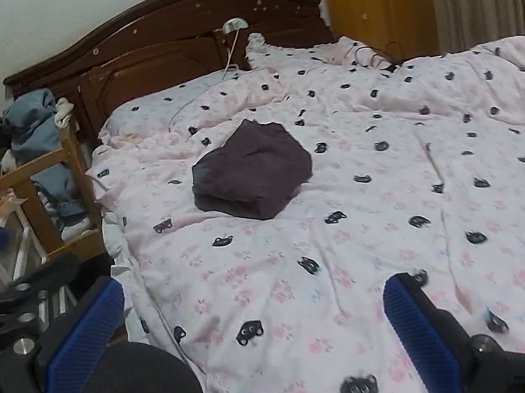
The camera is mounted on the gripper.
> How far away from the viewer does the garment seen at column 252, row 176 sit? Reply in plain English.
Estimated at 20.8 inches.
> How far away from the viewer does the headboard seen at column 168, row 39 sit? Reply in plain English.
Estimated at 52.4 inches.
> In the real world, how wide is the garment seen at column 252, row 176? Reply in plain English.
7.8 inches wide.
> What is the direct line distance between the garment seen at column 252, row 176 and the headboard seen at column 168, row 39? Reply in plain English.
My estimate is 43.8 inches.
